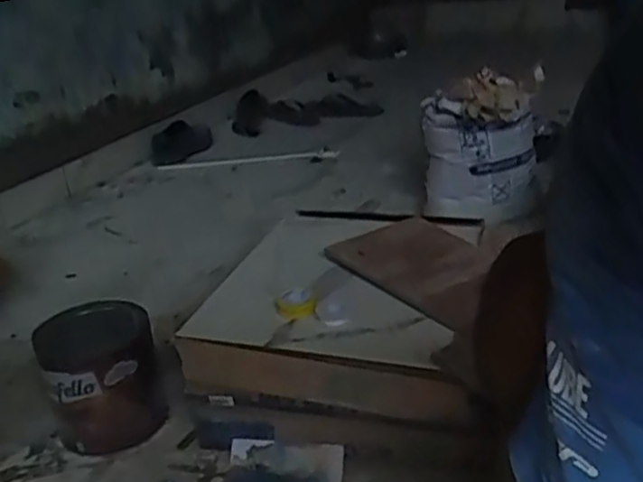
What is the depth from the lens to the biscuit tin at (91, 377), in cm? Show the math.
Edges: (81, 304), (126, 448)
Actual size parallel to the image plane ≈ 20.4 cm
Size in pixels = √((126 − 81)² + (448 − 304)²) = 151 px
Focal length ≈ 690 px
Distance from the camera = focal length × actual size / size in pixels = 690 × 20.4 / 151 = 93.2 cm
